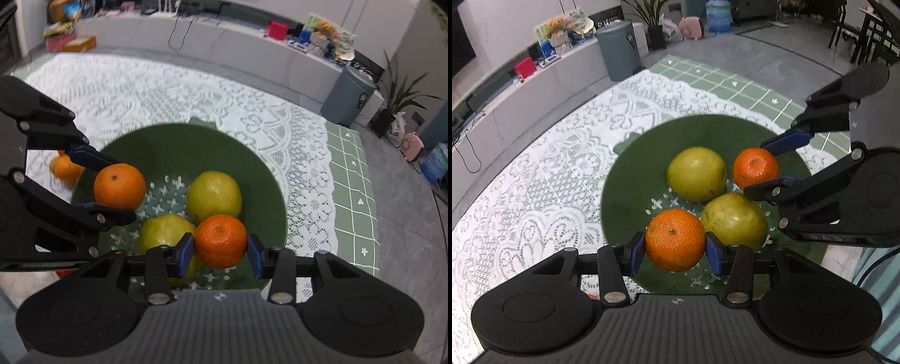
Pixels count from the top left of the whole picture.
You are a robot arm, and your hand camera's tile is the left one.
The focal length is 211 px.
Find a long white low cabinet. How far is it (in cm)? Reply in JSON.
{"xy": [252, 53], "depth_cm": 122.3}
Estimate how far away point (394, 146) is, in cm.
135.8
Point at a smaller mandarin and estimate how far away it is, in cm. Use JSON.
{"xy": [220, 241], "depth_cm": 13.5}
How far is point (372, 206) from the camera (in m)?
0.33
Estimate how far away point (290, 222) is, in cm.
27.5
